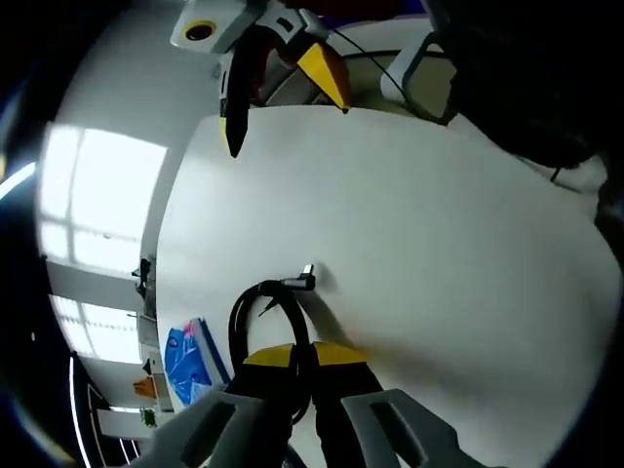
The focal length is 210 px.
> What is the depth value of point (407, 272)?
about 10.2 centimetres
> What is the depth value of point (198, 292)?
about 33.3 centimetres
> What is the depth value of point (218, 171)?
about 37.3 centimetres
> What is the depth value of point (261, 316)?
about 18.4 centimetres
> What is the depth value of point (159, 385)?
about 200.2 centimetres
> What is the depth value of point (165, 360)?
about 22.2 centimetres
